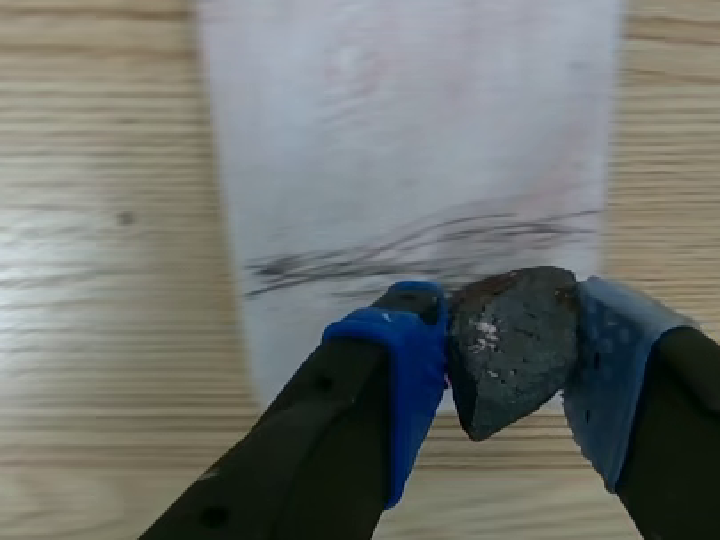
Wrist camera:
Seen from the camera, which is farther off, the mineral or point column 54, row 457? Point column 54, row 457 is further away.
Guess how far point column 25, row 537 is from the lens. Around 16.8 cm.
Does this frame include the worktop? Yes.
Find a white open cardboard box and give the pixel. I can't spot any white open cardboard box.
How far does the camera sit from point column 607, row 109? Point column 607, row 109 sits about 10.4 cm away.
